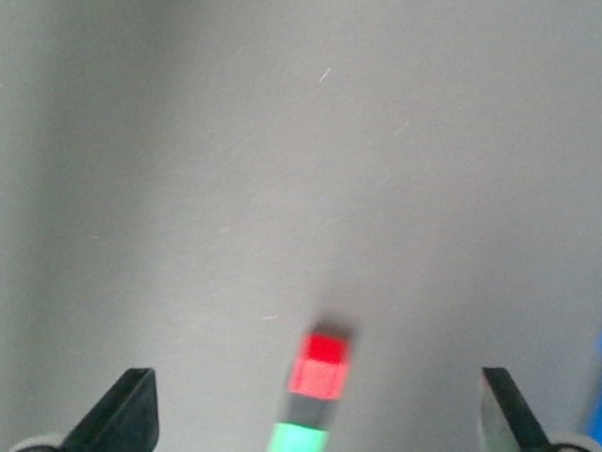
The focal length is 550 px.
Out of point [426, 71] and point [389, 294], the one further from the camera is point [389, 294].
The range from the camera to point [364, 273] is 46cm.
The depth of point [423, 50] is 39cm.
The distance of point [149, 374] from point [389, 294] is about 33cm.
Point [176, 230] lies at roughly 45cm from the camera.
